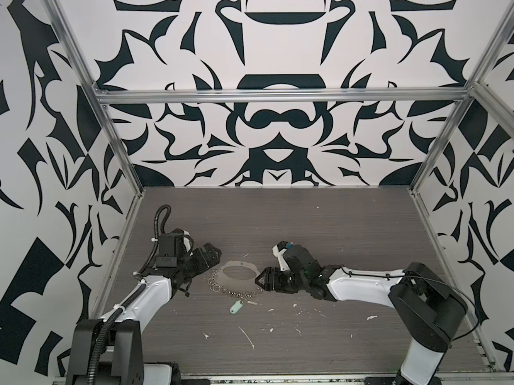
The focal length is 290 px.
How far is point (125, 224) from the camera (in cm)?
117.8
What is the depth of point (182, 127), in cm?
105.2
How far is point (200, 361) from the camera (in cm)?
81.9
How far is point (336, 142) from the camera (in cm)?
111.6
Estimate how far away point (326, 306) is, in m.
0.909
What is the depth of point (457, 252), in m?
1.024
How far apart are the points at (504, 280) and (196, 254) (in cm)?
82.3
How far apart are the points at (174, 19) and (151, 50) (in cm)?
11.5
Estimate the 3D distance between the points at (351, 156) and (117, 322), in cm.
99.9
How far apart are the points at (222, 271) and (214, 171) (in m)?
0.445
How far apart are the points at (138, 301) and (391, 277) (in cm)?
46.2
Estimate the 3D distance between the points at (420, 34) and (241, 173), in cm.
74.7
